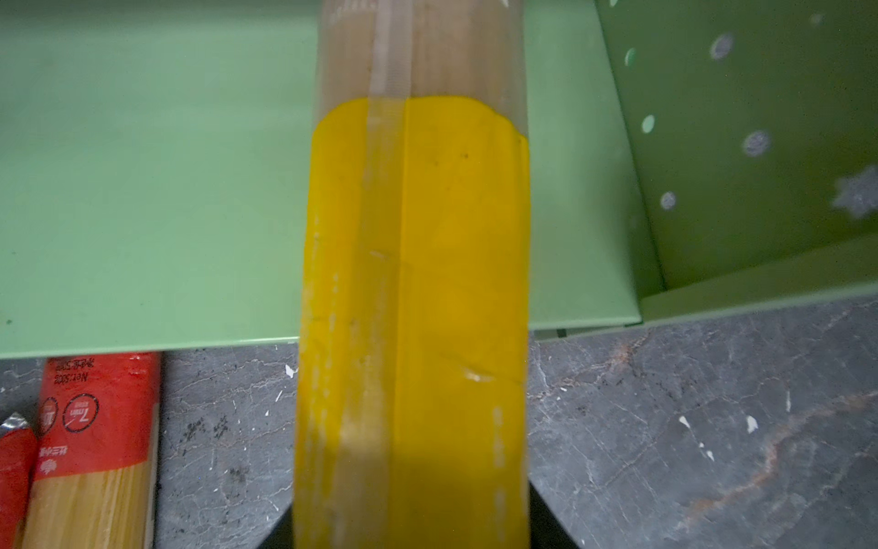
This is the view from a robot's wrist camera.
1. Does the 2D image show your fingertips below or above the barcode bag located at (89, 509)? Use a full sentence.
In the 2D image, the fingertips are above the barcode bag located at (89, 509).
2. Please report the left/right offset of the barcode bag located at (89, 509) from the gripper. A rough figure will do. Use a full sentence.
For the fingers to line up with the barcode bag located at (89, 509), the hand should shift 191 millimeters to the left.
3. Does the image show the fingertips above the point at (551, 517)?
Yes.
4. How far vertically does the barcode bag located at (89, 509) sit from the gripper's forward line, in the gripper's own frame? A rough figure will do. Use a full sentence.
Measured in the wrist cam image, the barcode bag located at (89, 509)'s vertical distance from the end effector's aim line is 103 millimeters down.
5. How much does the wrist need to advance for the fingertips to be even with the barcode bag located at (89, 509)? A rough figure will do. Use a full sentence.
The along-axis distance from the fingertips to the barcode bag located at (89, 509) works out to 37 millimeters.
